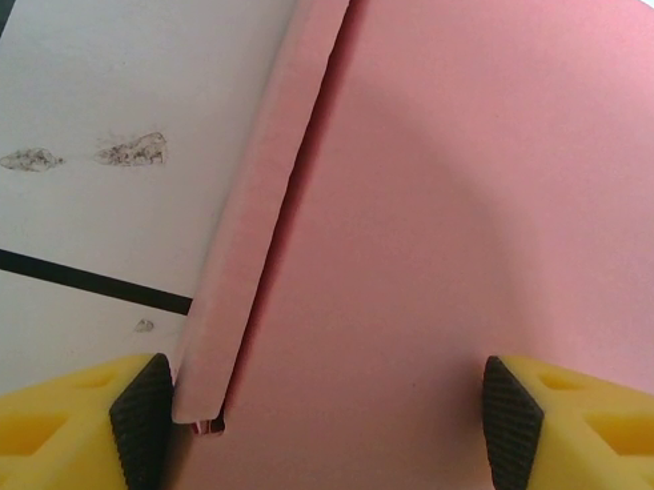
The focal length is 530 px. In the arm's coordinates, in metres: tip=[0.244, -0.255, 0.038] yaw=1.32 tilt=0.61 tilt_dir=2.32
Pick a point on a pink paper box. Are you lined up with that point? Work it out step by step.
Pink paper box: pixel (517, 181)
Where the gripper would land, going straight down: (326, 379)
Gap right in the image ≈ 0.035 m
Gap up in the image ≈ 0.036 m
Image right, in the arm's axes = (cos(yaw), sin(yaw)) = (cos(1.32), sin(1.32)) = (0.248, 0.969)
Image up, in the arm's axes = (-sin(yaw), cos(yaw)) = (-0.969, 0.248)
Move = gap right × image right + gap up × image up = 0.035 × (0.248, 0.969) + 0.036 × (-0.969, 0.248) = (-0.026, 0.043) m
New position = tip + move = (0.244, -0.255) + (-0.026, 0.043) = (0.218, -0.212) m
Length of the move = √((-0.026)² + 0.043²) = 0.050 m
Lined up (within 0.02 m)? 0.050 ≥ 0.02, so no
